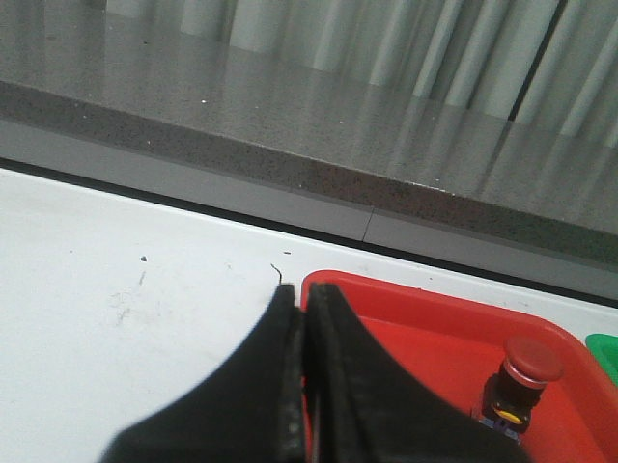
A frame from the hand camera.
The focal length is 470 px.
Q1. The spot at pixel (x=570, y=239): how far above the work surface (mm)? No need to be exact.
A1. 72 millimeters

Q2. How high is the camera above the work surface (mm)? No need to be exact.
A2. 260 millimeters

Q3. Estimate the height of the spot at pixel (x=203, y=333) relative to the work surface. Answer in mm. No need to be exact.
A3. 0 millimeters

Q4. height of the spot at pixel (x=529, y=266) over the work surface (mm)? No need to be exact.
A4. 28 millimeters

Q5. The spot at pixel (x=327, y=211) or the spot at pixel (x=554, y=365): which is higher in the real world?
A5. The spot at pixel (x=554, y=365)

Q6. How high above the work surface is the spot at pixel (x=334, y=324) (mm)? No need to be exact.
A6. 201 millimeters

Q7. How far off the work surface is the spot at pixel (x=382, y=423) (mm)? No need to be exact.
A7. 211 millimeters

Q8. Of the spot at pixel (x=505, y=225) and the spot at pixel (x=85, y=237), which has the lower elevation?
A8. The spot at pixel (x=85, y=237)

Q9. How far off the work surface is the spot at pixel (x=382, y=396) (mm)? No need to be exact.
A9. 209 millimeters

